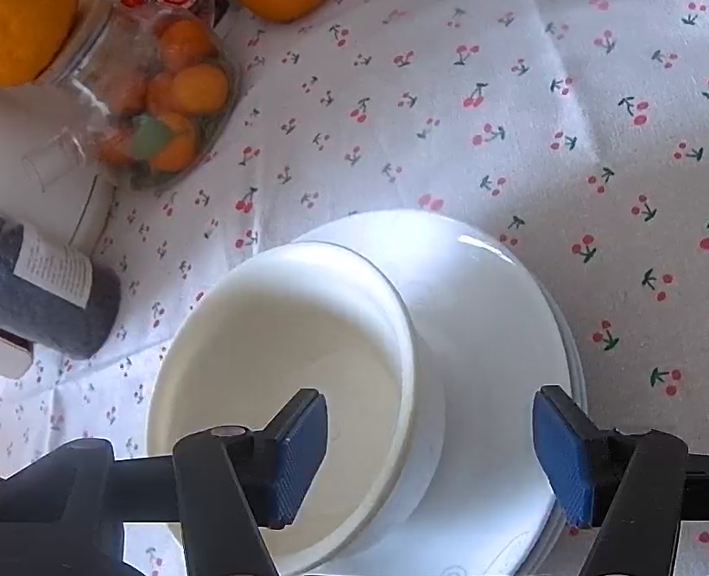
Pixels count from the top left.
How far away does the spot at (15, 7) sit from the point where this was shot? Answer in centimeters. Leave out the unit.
32.3
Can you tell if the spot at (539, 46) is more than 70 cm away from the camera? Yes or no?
No
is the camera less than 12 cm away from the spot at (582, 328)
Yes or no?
No
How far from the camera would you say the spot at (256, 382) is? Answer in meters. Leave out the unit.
0.248
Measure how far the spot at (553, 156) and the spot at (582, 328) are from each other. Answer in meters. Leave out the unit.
0.086
